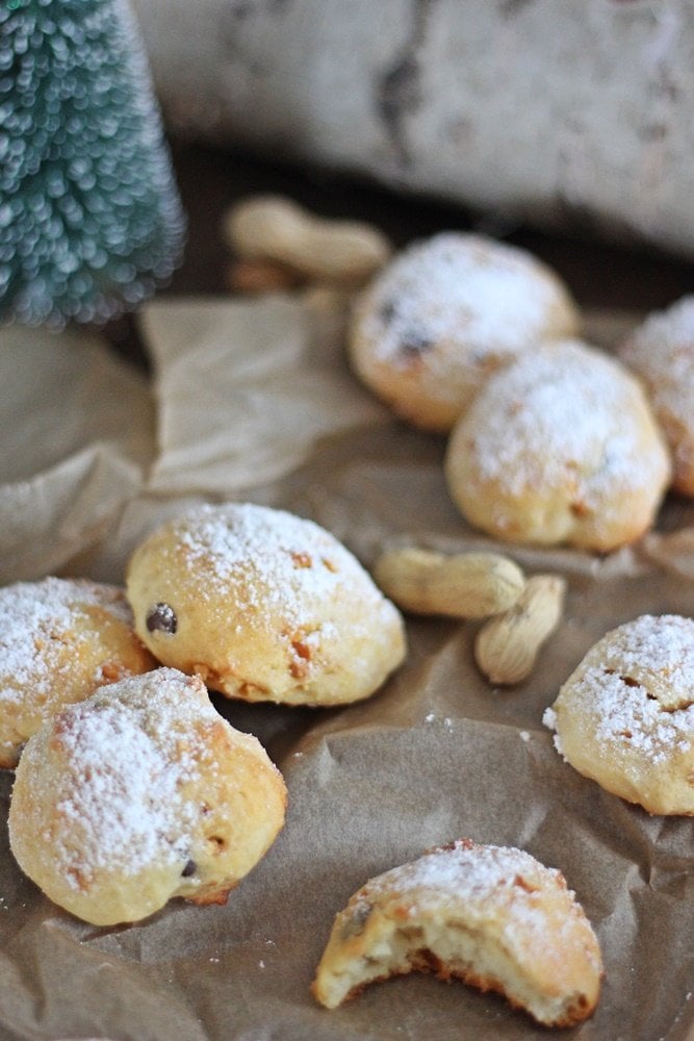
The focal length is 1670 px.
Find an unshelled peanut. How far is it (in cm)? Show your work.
Pixel: (304, 239)
Opposite edges: (223, 219), (385, 260)
Size in the image = √((385 − 223)² + (260 − 219)²) = 167 px
True size ≈ 4.3 cm
Depth = focal length × true size / size in the image = 1670 × 4.3 / 167 = 43.0 cm
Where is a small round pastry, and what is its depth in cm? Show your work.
Pixel: (470, 933)
Opposite edges: (335, 920), (597, 943)
Size in the image = √((597 − 335)² + (943 − 920)²) = 263 px
True size ≈ 4.6 cm
Depth = focal length × true size / size in the image = 1670 × 4.6 / 263 = 29.2 cm
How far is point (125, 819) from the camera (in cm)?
29.3
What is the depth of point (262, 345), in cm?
40.5
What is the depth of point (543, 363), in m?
0.373
